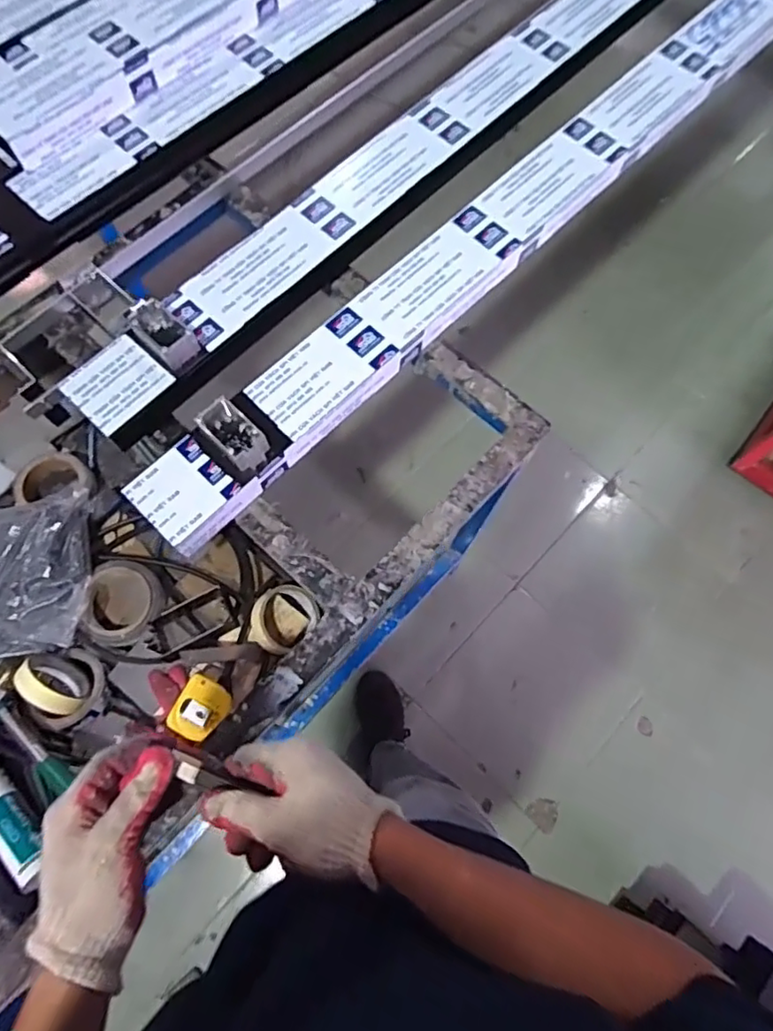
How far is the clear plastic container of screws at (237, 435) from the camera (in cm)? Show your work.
Edge pixels: (206, 407), (264, 464)
Real span: about 9.6 cm
Apparent span = sqrt((264 - 206)^2 + (464 - 407)^2) = 81 px
Focal length: about 590 px
Distance from the camera = focal length * real span / apparent span = 590 * 9.6 / 81 = 69.9 cm
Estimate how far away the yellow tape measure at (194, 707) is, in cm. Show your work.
Edge pixels: (217, 681), (184, 739)
Real span: about 8.1 cm
Apparent span = sqrt((217 - 184)^2 + (739 - 681)^2) = 67 px
Distance from the camera = focal length * real span / apparent span = 590 * 8.1 / 67 = 71.3 cm
